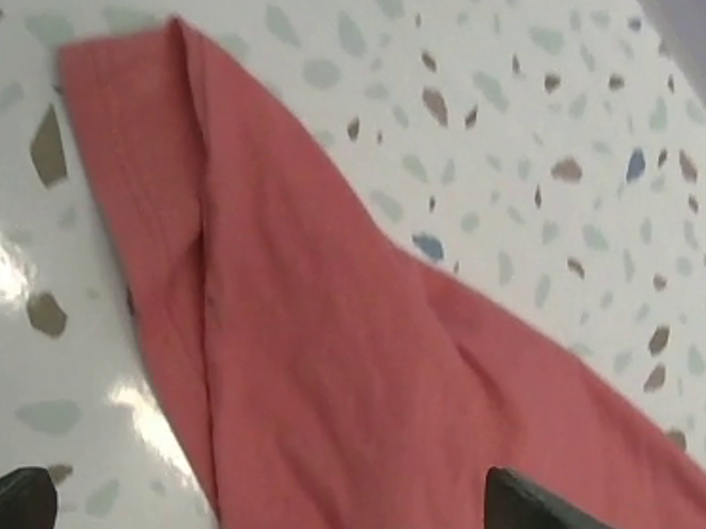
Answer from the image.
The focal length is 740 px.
Q1. Would moving the gripper 13 inches in its pointing direction leave it still before the cloth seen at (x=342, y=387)?
A1. Nope.

Q2. How far should the hand move laterally to line up with the cloth (inches)? Just the number. Count right as positive.
A2. 1.0

